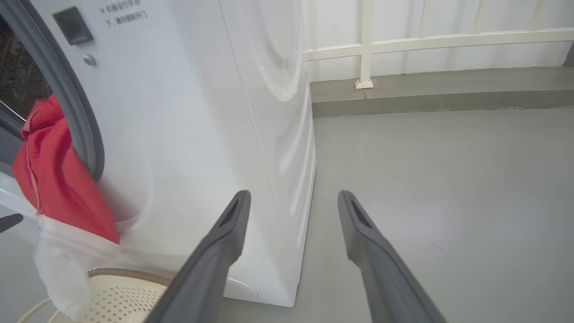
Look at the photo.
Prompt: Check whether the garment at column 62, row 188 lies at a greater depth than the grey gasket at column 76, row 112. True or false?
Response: true

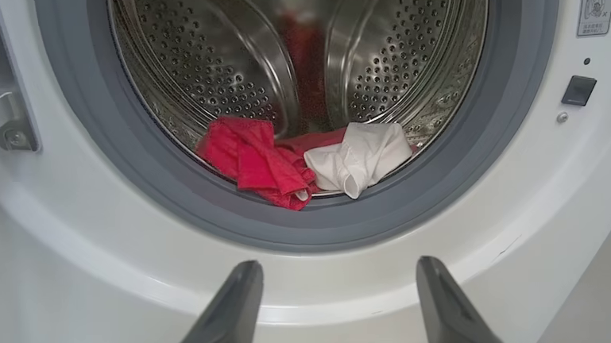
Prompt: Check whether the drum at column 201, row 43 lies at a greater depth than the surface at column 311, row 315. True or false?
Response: true

